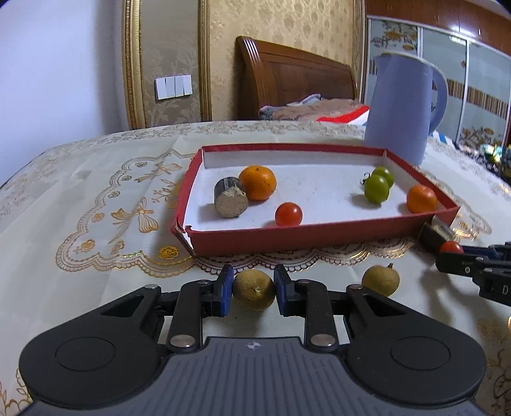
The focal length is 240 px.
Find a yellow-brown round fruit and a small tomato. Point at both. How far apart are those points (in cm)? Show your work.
Yellow-brown round fruit: pixel (254, 289), depth ≈ 12.7 cm
Small tomato: pixel (288, 213), depth ≈ 22.1 cm
Offset across the image ≈ 5.2 cm
Depth offset = 22.1 − 12.7 = 9.4 cm
Straight-line distance = √(offset across the image² + depth offset²) = √(5.2² + 9.4²) = 10.7 cm
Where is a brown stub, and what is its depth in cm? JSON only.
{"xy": [231, 202], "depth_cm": 23.3}
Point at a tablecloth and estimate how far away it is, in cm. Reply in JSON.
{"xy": [95, 192], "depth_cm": 29.4}
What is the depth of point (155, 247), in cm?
20.7
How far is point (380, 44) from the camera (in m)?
2.47
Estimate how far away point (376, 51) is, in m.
2.58
